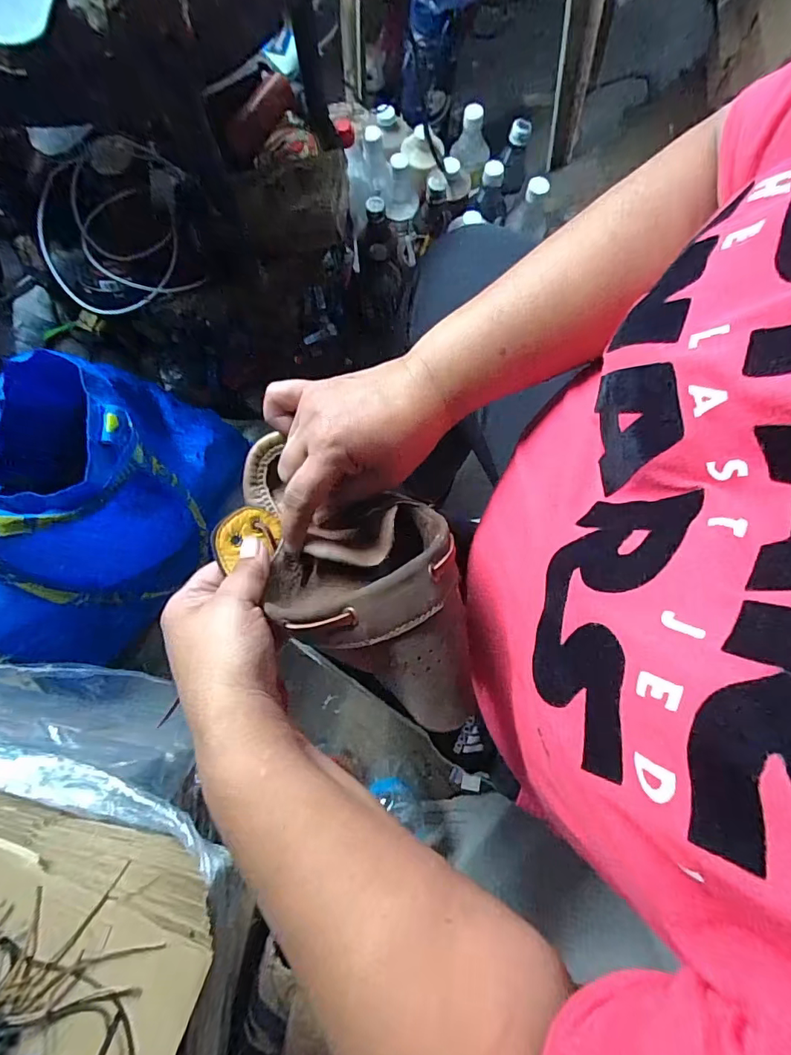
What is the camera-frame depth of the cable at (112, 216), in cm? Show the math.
Edge pixels: (122, 135), (122, 316)
Physical size parallel to the image plane: about 20.9 cm
Apparent size = 316 - 135 = 181 px
Focal length: about 490 px
Distance = focal length * physical size / apparent size = 490 * 20.9 / 181 = 56.6 cm
